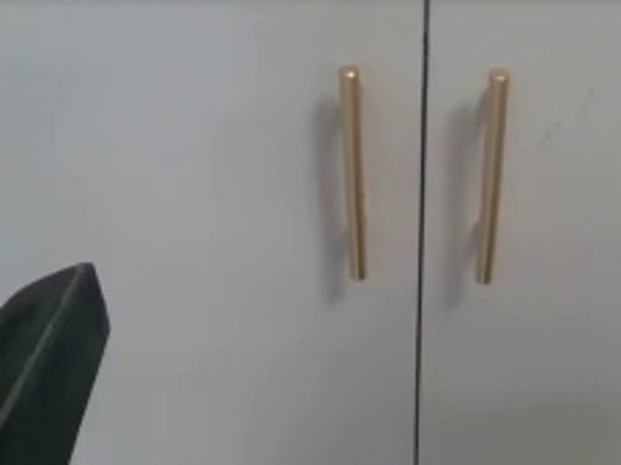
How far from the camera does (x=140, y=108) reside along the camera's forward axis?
0.520m

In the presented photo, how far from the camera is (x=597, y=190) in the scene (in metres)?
0.521

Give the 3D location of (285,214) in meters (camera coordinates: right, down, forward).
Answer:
(-0.014, -0.010, 0.558)

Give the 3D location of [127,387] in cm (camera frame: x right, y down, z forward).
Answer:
(-13.7, 11.7, 67.7)

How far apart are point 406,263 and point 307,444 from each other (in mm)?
208

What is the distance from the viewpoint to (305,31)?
1.569 feet

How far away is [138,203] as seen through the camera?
0.564 m

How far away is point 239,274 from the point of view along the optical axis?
59.4 centimetres

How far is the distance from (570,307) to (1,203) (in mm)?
371

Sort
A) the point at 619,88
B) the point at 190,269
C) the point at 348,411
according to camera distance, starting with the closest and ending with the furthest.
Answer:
the point at 619,88 → the point at 190,269 → the point at 348,411

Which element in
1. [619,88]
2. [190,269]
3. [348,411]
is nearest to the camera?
[619,88]

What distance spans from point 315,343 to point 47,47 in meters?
0.260

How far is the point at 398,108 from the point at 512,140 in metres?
0.068

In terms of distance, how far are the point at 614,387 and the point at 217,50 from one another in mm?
365

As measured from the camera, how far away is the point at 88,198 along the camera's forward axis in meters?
0.565

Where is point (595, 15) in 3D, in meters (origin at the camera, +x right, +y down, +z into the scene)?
(0.144, -0.109, 0.453)

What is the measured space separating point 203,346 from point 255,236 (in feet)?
0.372

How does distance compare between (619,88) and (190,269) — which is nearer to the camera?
(619,88)

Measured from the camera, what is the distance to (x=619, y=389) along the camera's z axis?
0.629 metres

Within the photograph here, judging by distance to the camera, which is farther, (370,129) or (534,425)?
(534,425)

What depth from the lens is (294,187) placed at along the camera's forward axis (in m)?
0.543

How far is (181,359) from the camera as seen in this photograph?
65.2 centimetres
